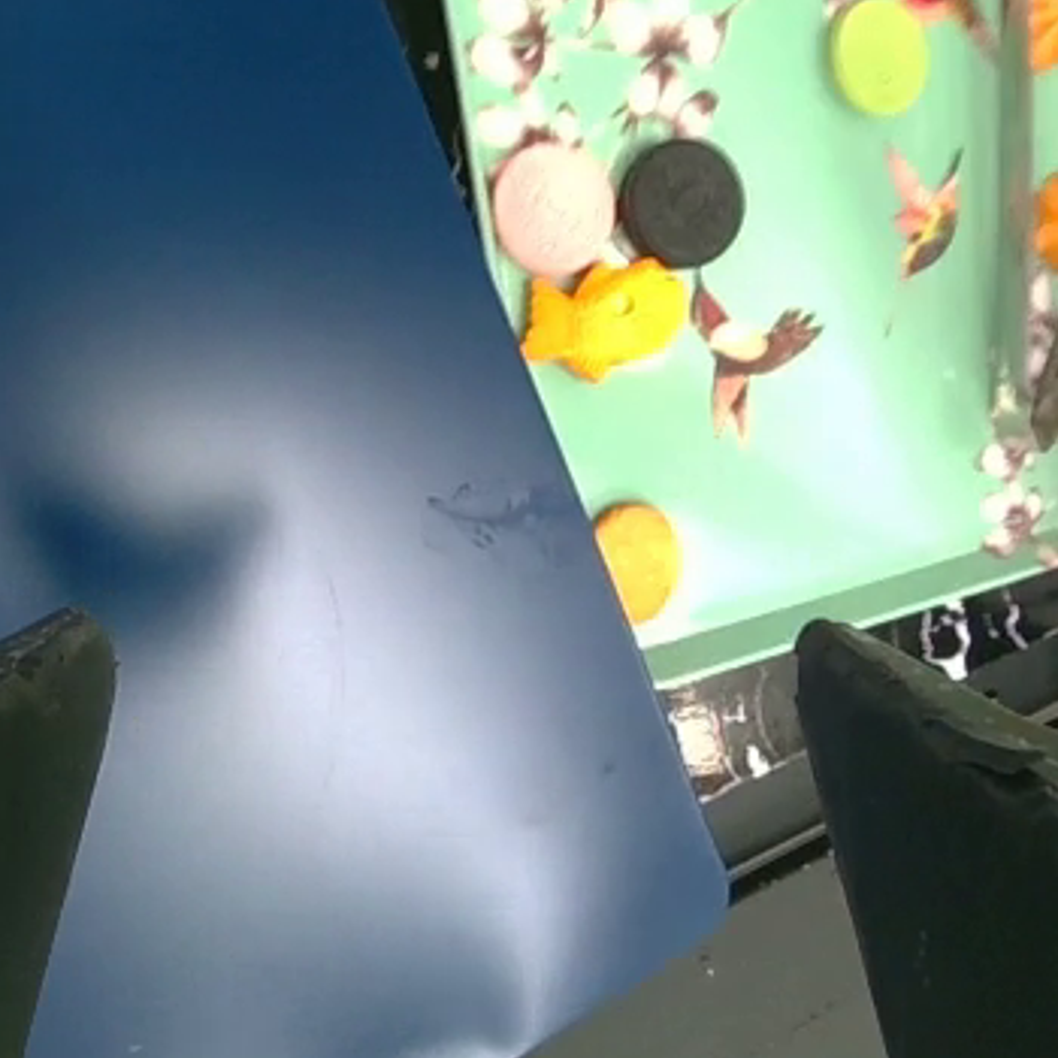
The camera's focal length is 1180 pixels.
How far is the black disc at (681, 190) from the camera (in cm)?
40.9
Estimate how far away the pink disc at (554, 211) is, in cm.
39.9
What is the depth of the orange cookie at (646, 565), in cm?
43.7
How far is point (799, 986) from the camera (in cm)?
46.6
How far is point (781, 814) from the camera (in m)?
0.470
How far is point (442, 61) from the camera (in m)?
0.398
